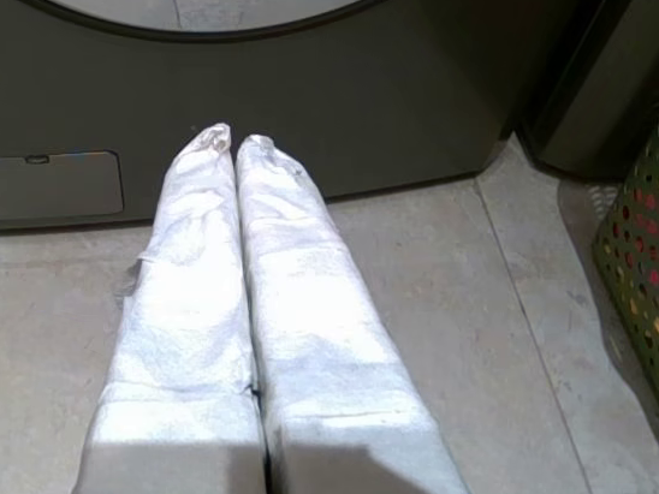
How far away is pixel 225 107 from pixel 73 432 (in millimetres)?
372

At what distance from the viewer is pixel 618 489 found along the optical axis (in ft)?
2.77

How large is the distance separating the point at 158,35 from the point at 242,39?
0.253 feet

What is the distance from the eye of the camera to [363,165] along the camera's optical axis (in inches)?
36.72

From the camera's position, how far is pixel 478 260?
0.96 metres

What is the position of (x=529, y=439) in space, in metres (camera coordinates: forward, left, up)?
(0.859, -0.194, -0.192)

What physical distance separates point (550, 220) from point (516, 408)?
247 millimetres

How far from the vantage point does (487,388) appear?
2.898ft

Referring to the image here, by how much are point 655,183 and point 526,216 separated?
7.38 inches

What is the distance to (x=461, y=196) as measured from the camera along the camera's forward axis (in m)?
1.01

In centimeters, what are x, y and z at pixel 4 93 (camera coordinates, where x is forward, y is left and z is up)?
(68.6, 30.3, 14.5)

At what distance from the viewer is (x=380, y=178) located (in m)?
0.96

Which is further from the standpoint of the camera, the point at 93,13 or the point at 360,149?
the point at 360,149

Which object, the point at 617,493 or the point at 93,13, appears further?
the point at 617,493

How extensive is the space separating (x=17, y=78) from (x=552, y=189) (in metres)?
0.66

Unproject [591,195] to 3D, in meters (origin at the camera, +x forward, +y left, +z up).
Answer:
(1.033, -0.306, 0.065)

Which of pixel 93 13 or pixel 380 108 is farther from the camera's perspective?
pixel 380 108

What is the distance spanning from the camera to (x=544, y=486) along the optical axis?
836 millimetres

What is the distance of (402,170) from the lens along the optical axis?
3.144 ft

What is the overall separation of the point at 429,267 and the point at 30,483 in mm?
505

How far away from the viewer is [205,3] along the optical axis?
2.061 feet
